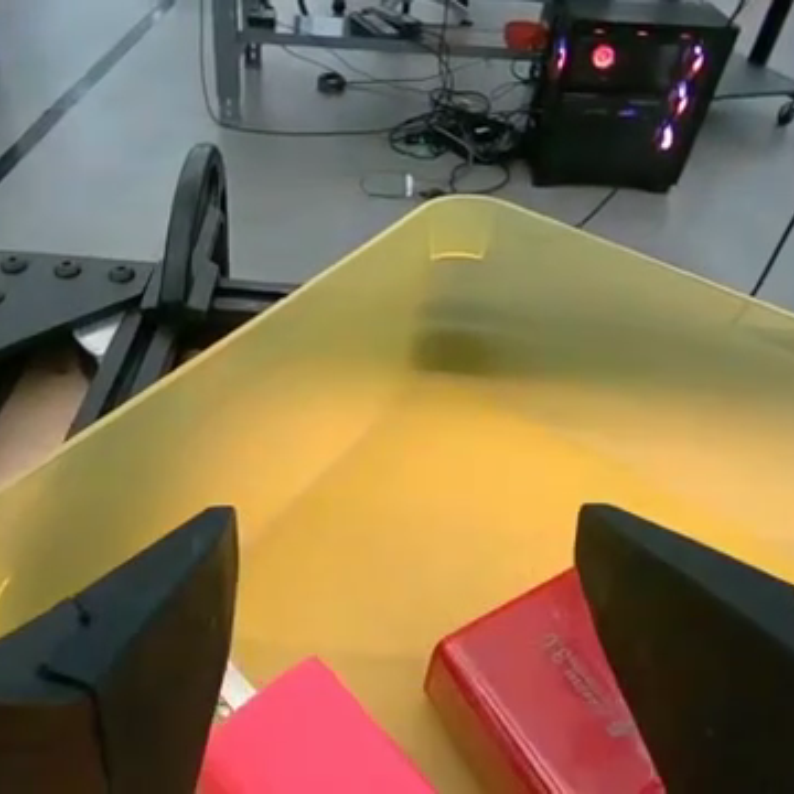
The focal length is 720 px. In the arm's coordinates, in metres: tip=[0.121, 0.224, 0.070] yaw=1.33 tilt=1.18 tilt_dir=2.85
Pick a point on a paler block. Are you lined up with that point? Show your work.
Paler block: at (305, 739)
Spot straight below the gripper: (357, 701)
Error right in the picture ≈ -0.010 m
Error up in the picture ≈ -0.009 m
Picture right, in the arm's axes = (cos(yaw), sin(yaw)) = (cos(1.33), sin(1.33)) = (0.238, 0.971)
Picture up, in the arm's axes = (-sin(yaw), cos(yaw)) = (-0.971, 0.238)
Move = error right × picture right + error up × picture up = -0.010 × (0.238, 0.971) + (-0.009) × (-0.971, 0.238) = (0.006, -0.012) m
Target = tip + move = (0.121, 0.224) + (0.006, -0.012) = (0.127, 0.212) m
Length of the move = √(0.006² + (-0.012)²) = 0.013 m
Lined up (within 0.02 m)? 0.013 < 0.02, so yes
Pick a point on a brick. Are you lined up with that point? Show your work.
Brick: at (543, 689)
Spot straight below the gripper: (357, 701)
Error right in the picture ≈ 0.038 m
Error up in the picture ≈ 0.000 m
Picture right, in the arm's axes = (cos(yaw), sin(yaw)) = (cos(1.33), sin(1.33)) = (0.238, 0.971)
Picture up, in the arm's axes = (-sin(yaw), cos(yaw)) = (-0.971, 0.238)
Move = error right × picture right + error up × picture up = 0.038 × (0.238, 0.971) + 0.000 × (-0.971, 0.238) = (0.009, 0.037) m
Target = tip + move = (0.121, 0.224) + (0.009, 0.037) = (0.130, 0.261) m
Length of the move = √(0.009² + 0.037²) = 0.038 m
Lined up (within 0.02 m)? 0.038 ≥ 0.02, so no
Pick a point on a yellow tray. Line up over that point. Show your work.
Yellow tray: at (687, 420)
Spot straight below the gripper: (357, 701)
Error right in the picture ≈ 0.103 m
Error up in the picture ≈ 0.090 m
Picture right, in the arm's axes = (cos(yaw), sin(yaw)) = (cos(1.33), sin(1.33)) = (0.238, 0.971)
Picture up, in the arm's axes = (-sin(yaw), cos(yaw)) = (-0.971, 0.238)
Move = error right × picture right + error up × picture up = 0.103 × (0.238, 0.971) + 0.090 × (-0.971, 0.238) = (-0.063, 0.121) m
Target = tip + move = (0.121, 0.224) + (-0.063, 0.121) = (0.058, 0.345) m
Length of the move = √((-0.063)² + 0.121²) = 0.136 m
Lined up before moving (within 0.02 m)? 0.136 ≥ 0.02, so no
